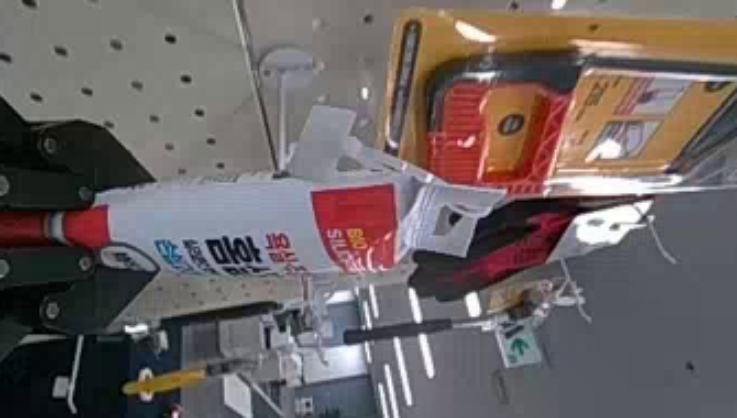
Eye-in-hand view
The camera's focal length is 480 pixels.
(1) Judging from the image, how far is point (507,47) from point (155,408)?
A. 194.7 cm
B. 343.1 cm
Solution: A
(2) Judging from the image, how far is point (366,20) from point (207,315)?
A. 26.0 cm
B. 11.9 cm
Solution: A
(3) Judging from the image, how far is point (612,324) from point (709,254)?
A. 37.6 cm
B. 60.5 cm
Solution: B
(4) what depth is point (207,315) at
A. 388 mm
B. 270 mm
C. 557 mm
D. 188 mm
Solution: A
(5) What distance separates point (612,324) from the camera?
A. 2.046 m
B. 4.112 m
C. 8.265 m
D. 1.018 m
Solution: A
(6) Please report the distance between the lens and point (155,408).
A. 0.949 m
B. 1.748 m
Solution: B
